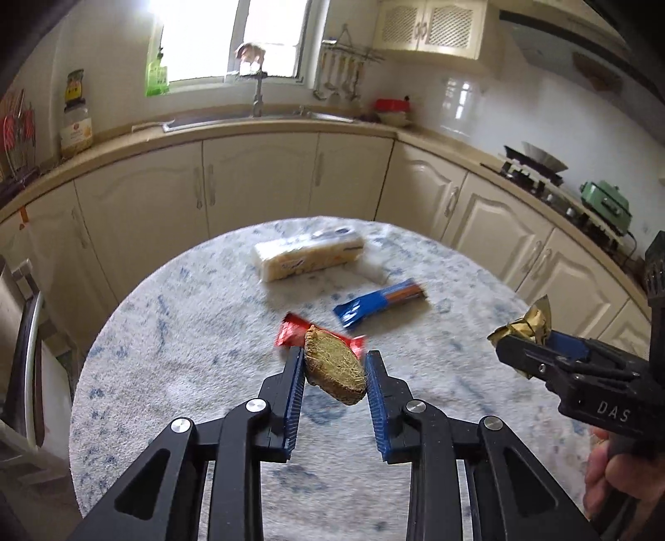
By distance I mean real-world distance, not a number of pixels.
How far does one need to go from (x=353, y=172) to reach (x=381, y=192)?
0.266 meters

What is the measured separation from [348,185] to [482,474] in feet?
4.216

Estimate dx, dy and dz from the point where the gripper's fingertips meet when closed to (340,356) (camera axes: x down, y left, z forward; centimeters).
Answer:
(-0.6, -0.3, -0.8)

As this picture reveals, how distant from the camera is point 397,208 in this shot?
4.403 ft

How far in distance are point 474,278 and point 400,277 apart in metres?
0.139

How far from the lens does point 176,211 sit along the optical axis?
780 millimetres

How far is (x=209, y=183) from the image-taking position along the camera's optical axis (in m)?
0.796

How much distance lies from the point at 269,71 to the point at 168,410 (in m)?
1.719

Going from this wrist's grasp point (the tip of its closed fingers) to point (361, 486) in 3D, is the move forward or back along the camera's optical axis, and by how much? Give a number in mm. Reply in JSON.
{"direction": "forward", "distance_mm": 32}

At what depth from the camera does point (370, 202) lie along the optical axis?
1.374m

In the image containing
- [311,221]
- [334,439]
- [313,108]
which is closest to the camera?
[334,439]

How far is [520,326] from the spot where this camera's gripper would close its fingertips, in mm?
143

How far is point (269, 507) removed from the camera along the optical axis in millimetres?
141

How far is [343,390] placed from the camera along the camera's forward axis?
108 mm

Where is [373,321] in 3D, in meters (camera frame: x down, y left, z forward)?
(0.031, -0.044, 0.291)

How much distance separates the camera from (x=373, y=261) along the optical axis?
0.376 meters

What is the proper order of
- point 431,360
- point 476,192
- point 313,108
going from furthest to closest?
point 313,108
point 476,192
point 431,360

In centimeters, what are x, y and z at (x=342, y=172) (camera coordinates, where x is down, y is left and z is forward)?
(-55.1, -4.0, 113.3)

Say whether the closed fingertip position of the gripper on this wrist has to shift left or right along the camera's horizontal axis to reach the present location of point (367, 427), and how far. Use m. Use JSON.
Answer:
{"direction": "right", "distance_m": 0.028}

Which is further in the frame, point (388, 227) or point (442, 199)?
point (442, 199)

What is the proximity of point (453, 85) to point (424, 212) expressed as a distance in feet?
3.244

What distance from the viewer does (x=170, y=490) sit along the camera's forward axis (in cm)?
4.3

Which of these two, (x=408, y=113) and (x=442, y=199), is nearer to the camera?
(x=442, y=199)

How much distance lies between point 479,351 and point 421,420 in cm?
25.5

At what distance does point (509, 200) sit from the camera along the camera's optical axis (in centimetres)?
86.3

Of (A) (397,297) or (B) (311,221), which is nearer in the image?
(A) (397,297)

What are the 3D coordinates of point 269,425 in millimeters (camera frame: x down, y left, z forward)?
(40, 20, 74)
